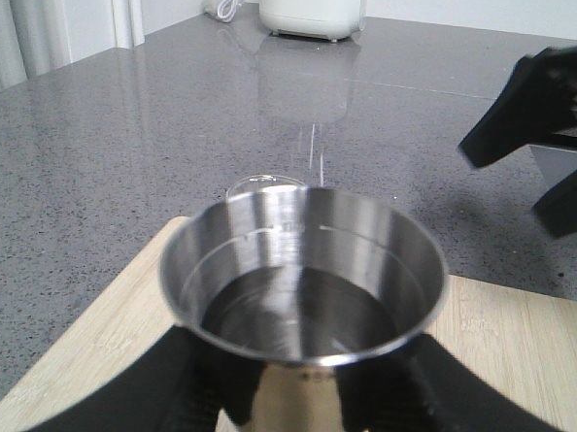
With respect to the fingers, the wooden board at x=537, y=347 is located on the right.
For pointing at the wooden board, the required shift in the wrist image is down.
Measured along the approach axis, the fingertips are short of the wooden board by 114 millimetres.
